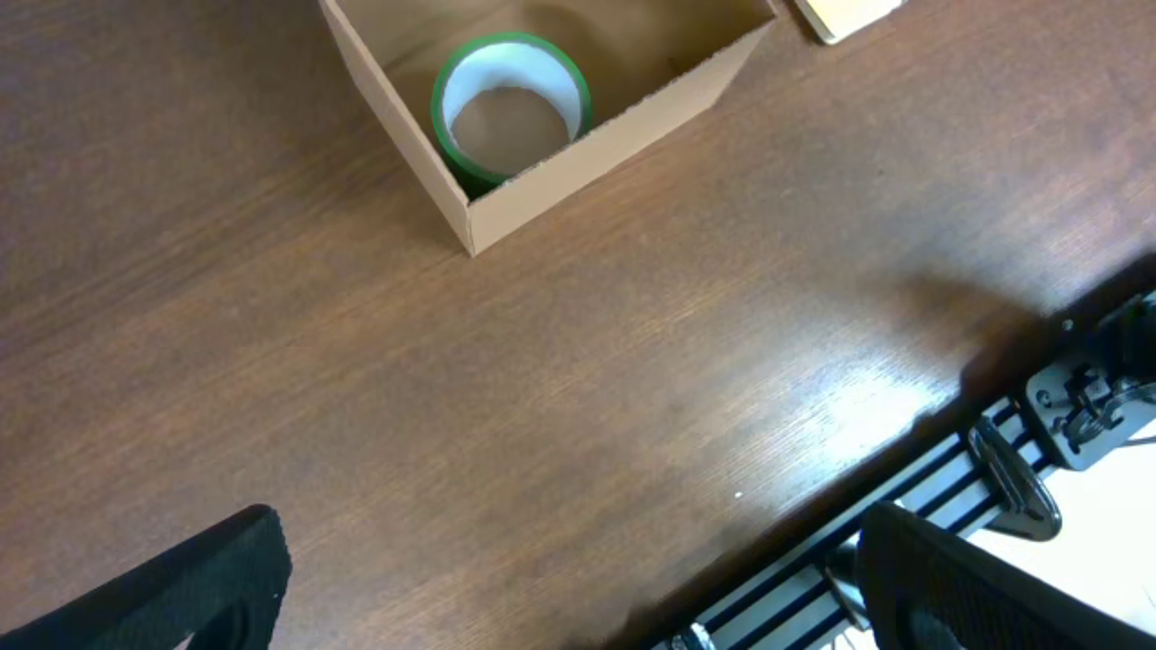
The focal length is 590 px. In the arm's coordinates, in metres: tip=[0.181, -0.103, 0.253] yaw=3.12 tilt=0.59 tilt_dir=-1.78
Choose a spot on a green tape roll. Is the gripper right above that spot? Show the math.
Green tape roll: pixel (512, 60)
Going straight down, the gripper lands at: (521, 433)
Gap right in the picture ≈ -0.012 m
Gap up in the picture ≈ 0.221 m
Picture right, in the arm's axes = (cos(yaw), sin(yaw)) = (cos(3.12), sin(3.12)) = (-1.000, 0.022)
Picture up, in the arm's axes = (-sin(yaw), cos(yaw)) = (-0.022, -1.000)
Move = gap right * picture right + gap up * picture up = -0.012 * (-1.000, 0.022) + 0.221 * (-0.022, -1.000) = (0.007, -0.221) m
Goal = tip + move = (0.181, -0.103) + (0.007, -0.221) = (0.188, -0.324) m
Distance to move = sqrt(0.007^2 + (-0.221)^2) = 0.221 m
Lined up (within 0.02 m)? 0.221 >= 0.02, so no
